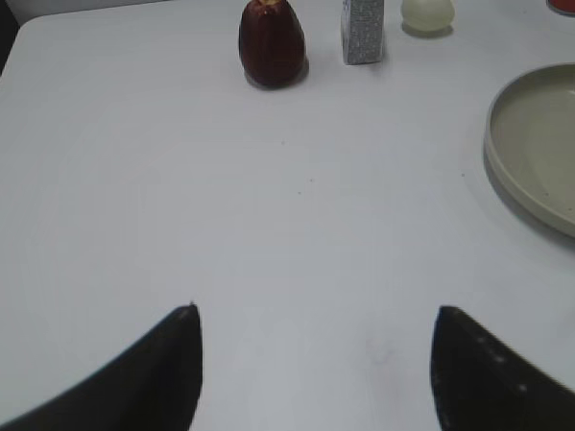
Operator: I need to point straight at the plate near x=548, y=125. How much left/right, how much up/down?
Robot: Move 212mm to the right and 1mm up to align with the plate near x=548, y=125.
Operator: would 500mm of forward travel leave the gripper short of the plate near x=548, y=125
Reply YES or NO.
Robot: NO
